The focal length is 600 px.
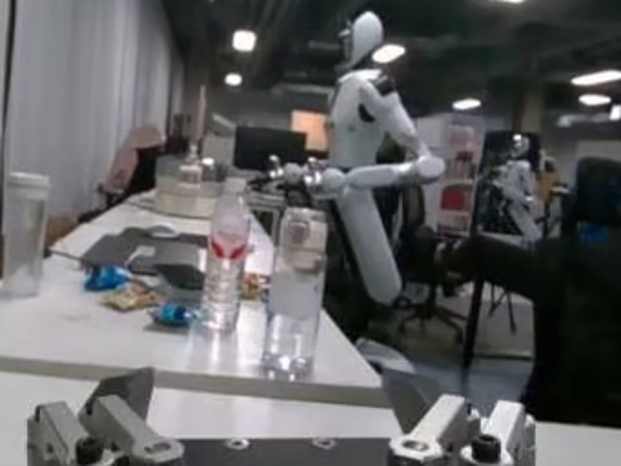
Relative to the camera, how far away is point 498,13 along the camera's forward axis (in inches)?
263.77

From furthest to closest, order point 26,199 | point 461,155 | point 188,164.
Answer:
point 461,155 → point 188,164 → point 26,199

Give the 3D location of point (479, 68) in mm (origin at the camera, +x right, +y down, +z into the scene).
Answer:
(1799, -1782, 6805)

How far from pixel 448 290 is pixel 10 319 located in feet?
12.655

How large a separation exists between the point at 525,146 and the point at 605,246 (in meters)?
5.757

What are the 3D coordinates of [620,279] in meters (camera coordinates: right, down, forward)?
(0.631, 0.096, 1.326)

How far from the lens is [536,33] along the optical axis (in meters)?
6.704

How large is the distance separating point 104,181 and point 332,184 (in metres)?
3.697

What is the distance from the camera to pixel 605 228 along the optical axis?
5.093 ft

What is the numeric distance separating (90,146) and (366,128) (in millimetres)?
3173

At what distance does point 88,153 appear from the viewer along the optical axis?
473.5 cm

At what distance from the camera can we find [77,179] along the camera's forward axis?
4.463 meters

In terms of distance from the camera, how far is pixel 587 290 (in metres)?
1.371

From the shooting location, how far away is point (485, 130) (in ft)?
22.262

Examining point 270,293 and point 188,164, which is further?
point 188,164

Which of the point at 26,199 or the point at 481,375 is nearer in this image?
the point at 26,199

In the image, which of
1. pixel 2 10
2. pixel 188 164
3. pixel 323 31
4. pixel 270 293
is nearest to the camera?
pixel 270 293

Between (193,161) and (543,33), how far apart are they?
555.7 centimetres

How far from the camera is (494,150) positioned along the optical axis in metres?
6.876

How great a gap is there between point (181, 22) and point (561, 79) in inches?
162.77

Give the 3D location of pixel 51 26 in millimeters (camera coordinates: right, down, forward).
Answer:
(-1564, -1250, 3459)

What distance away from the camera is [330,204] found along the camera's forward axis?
251.8cm

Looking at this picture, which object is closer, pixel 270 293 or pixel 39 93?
pixel 270 293
